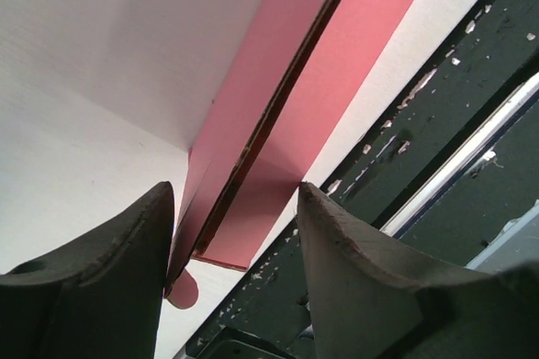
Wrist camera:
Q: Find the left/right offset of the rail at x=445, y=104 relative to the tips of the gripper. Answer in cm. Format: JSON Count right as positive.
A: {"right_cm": 11.5}
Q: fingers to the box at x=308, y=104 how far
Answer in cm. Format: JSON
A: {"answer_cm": 4.8}
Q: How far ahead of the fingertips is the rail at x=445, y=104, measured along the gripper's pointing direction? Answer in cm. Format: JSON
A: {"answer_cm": 7.1}
